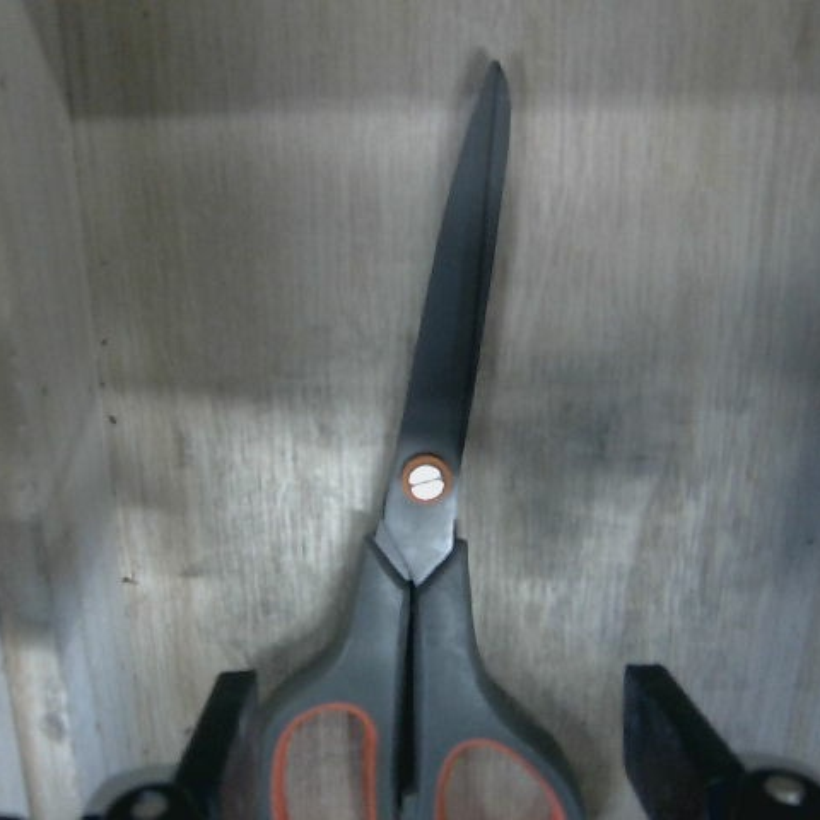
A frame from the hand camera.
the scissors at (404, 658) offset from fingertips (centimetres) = left 1 / up 0 / forward 2
